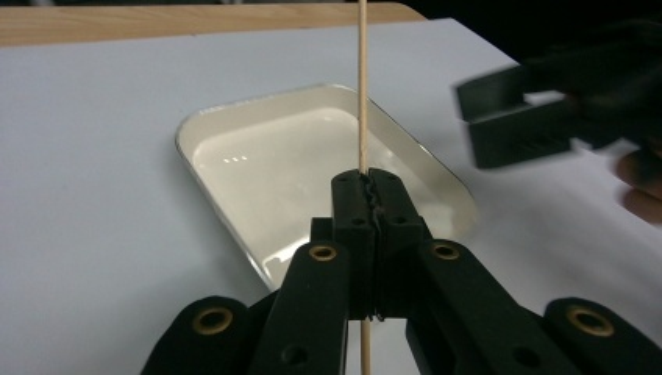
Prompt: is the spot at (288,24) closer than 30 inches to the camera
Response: yep

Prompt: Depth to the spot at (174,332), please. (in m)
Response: roughly 0.055 meters

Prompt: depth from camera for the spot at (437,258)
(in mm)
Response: roughly 70 millimeters

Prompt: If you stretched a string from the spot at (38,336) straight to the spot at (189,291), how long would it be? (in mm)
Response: roughly 55 millimeters

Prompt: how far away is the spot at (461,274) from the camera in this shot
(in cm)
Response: roughly 6.5 centimeters

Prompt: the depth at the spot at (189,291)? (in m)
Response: roughly 0.156 meters

